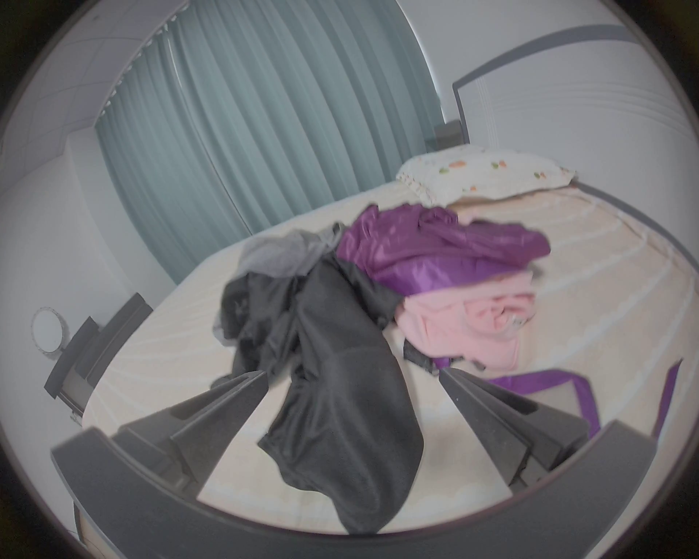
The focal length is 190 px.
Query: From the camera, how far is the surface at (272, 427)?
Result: 14.7 centimeters.
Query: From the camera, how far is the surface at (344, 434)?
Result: 12.2 centimeters.
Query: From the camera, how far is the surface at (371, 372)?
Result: 14.7 centimeters.
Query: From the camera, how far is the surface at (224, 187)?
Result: 130.6 centimeters.
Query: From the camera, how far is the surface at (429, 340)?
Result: 17.0 centimeters.
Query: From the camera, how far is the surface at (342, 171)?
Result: 124.1 centimeters.
